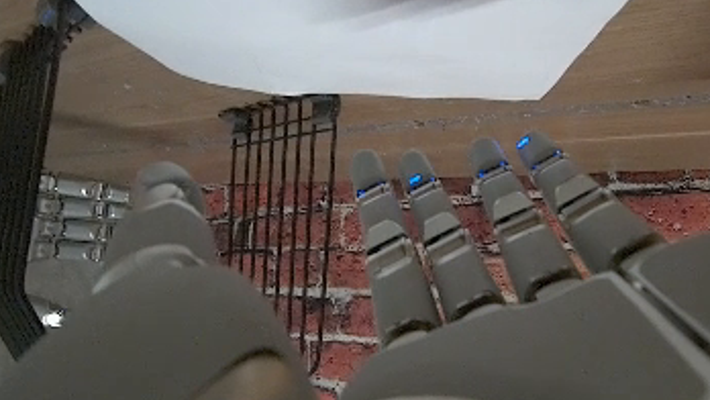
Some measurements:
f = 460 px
(1) Which is farther out, the spot at [400, 50] or the spot at [368, 78]?
Solution: The spot at [368, 78] is further.
(2) Give the depth of the spot at [488, 101] relative to the camera.
Solution: The camera is 365mm from the spot at [488, 101].
(3) Measure the straight-line distance from the spot at [109, 111] to the spot at [631, 117].
Solution: I'd say 497mm.
(4) How far is the spot at [62, 101] from where the picture was taken?
Solution: Roughly 479mm.
